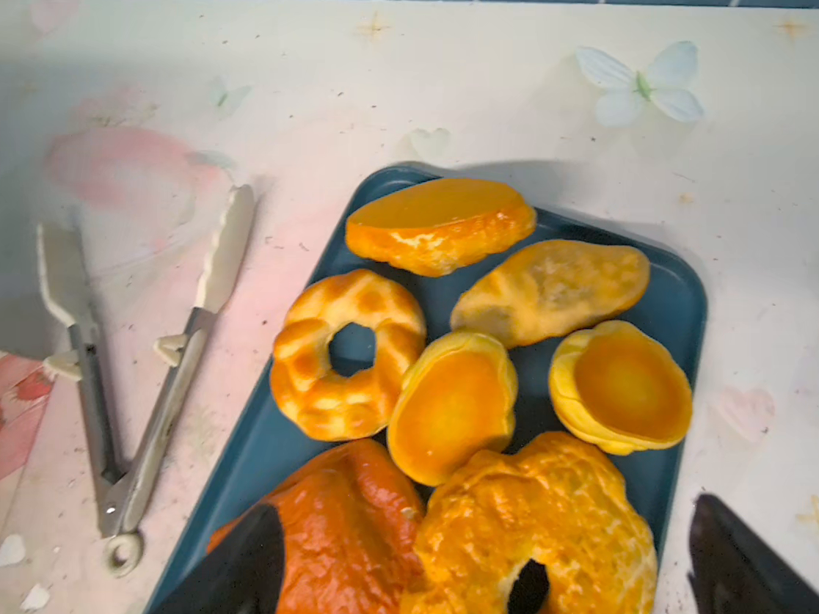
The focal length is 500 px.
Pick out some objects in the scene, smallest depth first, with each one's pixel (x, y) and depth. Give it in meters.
orange-brown pastry: [615, 387], 0.276 m
orange-brown pastry: [456, 401], 0.277 m
donut: [326, 406], 0.310 m
metal tongs: [122, 490], 0.311 m
orange-brown pastry: [438, 227], 0.312 m
orange-brown pastry: [551, 288], 0.313 m
blue tray: [264, 447], 0.329 m

